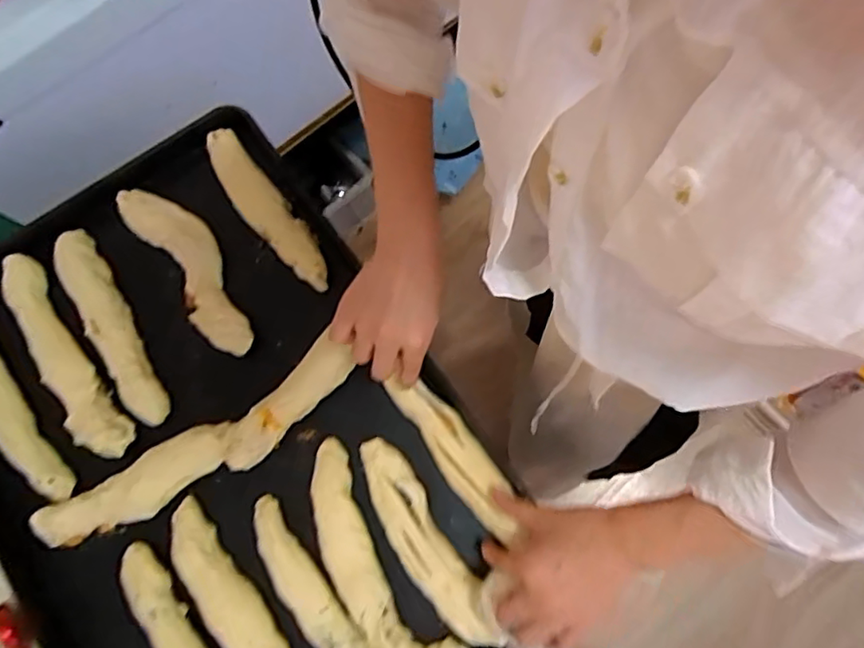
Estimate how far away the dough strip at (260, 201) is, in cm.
62.0
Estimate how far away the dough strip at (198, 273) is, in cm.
60.6
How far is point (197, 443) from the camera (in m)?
0.544
